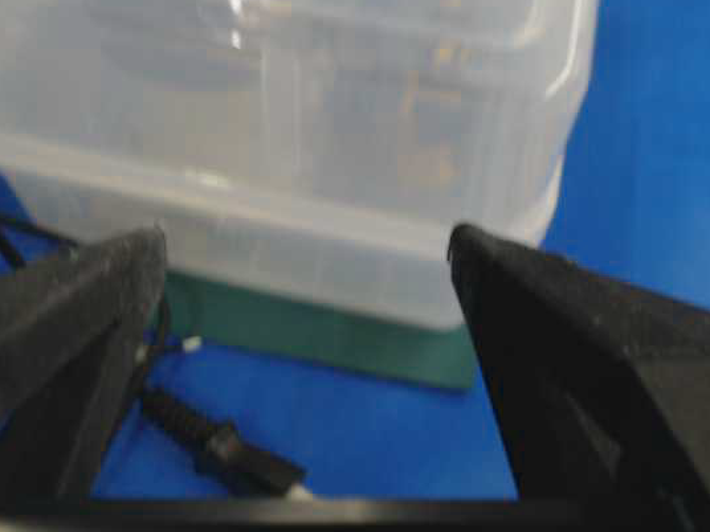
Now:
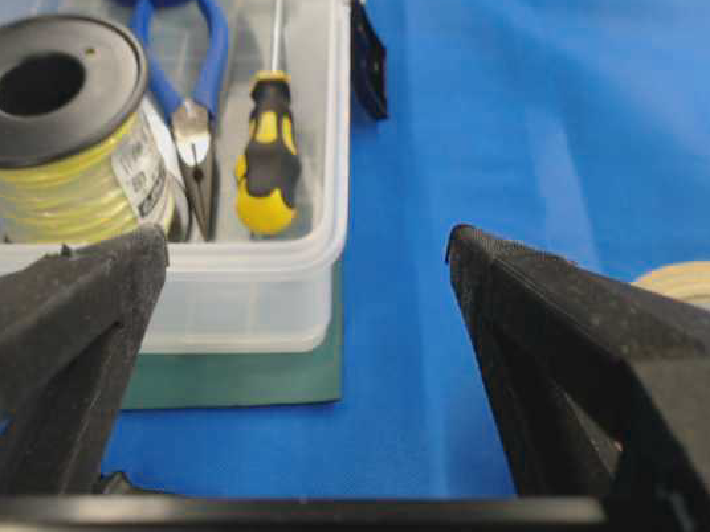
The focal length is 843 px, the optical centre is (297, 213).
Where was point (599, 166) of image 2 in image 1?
out of view
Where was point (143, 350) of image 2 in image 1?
[265, 291]
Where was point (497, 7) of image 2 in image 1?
out of view
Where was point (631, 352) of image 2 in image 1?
on the gripper
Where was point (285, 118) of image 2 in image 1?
hidden
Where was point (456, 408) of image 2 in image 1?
hidden
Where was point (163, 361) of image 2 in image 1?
[284, 308]
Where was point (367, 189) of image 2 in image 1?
hidden
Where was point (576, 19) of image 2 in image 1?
out of view
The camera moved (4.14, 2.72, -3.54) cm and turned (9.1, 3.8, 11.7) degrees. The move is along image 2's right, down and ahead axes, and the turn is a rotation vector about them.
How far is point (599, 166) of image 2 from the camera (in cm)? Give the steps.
In image 1: out of view, so can't triangulate
Depth by eye ≈ 39.5 cm
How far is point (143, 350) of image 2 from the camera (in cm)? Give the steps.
In image 1: (265, 291)
Lens distortion: small
Corrected for the turn = (265, 291) rotated by (-9.1, -3.8, -11.7) degrees = (238, 440)
Disparity in x = 238 − 143 = 95 px
Pixels from centre = 238 − 297 = -59 px
Depth = (focal length × move right − pixels from centre × move ahead) / disparity = (843 × 4.14 − (-59) × (-3.54)) / 95 = (3490.02 − 208.86) / 95 = 3281.16 / 95 = 34.5 cm
